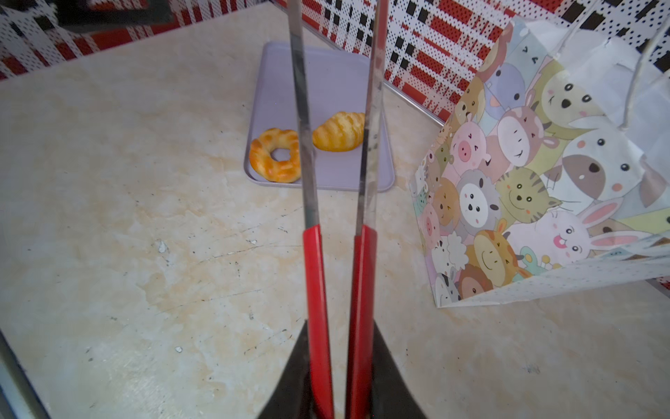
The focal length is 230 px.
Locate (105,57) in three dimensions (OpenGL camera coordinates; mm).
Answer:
(-458, 269, -456)

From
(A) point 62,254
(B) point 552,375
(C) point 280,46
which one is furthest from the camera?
(C) point 280,46

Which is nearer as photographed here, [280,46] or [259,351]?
[259,351]

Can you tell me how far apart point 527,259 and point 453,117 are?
0.605 ft

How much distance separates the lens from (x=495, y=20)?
43.0 cm

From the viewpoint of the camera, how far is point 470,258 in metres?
0.282

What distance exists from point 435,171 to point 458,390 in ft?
0.916

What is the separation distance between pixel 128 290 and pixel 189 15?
25.44 inches

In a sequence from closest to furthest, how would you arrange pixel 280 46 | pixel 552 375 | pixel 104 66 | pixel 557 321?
pixel 552 375
pixel 557 321
pixel 104 66
pixel 280 46

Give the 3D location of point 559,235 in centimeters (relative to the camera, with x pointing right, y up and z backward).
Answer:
(18.0, -2.3, -19.1)

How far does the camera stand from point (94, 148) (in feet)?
1.203

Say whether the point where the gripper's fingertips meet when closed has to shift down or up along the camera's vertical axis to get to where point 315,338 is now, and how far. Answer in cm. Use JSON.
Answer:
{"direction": "up", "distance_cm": 1.7}

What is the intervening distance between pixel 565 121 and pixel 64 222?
56.4 centimetres

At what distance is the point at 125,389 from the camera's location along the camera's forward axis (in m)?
0.249

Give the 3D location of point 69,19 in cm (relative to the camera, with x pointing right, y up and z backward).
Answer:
(-21.2, 13.6, -18.3)

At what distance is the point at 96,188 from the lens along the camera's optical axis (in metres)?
0.339

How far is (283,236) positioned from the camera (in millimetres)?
357

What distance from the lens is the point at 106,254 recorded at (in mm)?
303

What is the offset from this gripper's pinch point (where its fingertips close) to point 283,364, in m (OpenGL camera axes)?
(-0.067, -0.131, -0.190)

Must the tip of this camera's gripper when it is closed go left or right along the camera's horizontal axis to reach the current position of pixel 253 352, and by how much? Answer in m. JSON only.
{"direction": "left", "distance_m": 0.104}

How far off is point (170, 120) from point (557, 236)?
21.91 inches

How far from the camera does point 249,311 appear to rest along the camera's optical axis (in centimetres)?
30.4

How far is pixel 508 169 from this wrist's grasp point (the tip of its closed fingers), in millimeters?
233

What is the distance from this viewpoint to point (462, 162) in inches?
11.54

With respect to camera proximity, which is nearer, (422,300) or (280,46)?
(422,300)

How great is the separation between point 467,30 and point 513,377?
568mm

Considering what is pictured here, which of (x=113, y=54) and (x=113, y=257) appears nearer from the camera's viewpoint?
(x=113, y=257)
